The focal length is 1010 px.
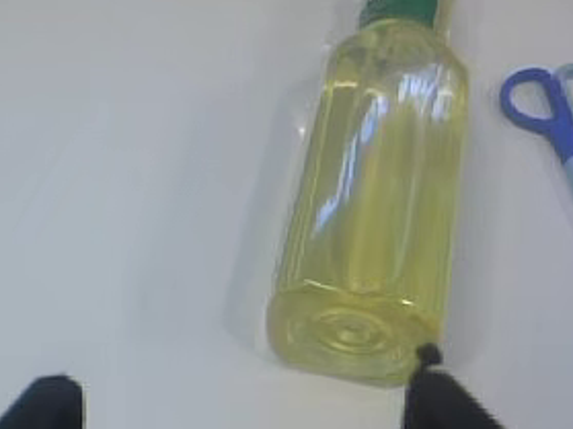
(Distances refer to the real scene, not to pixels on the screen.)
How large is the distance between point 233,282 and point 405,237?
0.08 m

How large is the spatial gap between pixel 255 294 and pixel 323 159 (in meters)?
0.06

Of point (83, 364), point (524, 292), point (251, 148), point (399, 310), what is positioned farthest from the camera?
point (251, 148)

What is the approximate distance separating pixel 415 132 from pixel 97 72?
164mm

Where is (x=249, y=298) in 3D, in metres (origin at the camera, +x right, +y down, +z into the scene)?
(-0.015, 0.034, 0.403)

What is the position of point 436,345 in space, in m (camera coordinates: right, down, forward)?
(0.052, 0.046, 0.362)

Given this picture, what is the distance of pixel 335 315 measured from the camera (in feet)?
1.16

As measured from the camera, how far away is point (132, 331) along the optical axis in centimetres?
39.1

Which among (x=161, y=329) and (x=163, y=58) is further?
(x=163, y=58)

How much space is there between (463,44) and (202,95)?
131 mm

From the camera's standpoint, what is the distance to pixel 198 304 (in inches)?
15.73

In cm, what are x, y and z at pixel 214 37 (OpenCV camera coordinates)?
(-3.5, -8.6, 48.5)

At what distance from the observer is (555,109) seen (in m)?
0.47

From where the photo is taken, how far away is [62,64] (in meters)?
0.47

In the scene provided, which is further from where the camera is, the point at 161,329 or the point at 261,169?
the point at 261,169

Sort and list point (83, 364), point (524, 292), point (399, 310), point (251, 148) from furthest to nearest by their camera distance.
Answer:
point (251, 148), point (524, 292), point (83, 364), point (399, 310)

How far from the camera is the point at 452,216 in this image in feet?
1.25

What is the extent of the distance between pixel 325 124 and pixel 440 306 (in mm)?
84

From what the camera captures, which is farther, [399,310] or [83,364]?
[83,364]

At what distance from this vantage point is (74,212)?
1.379 feet

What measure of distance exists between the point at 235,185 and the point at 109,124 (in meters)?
0.07

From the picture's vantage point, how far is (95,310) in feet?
1.29

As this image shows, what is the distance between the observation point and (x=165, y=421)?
14.60 inches
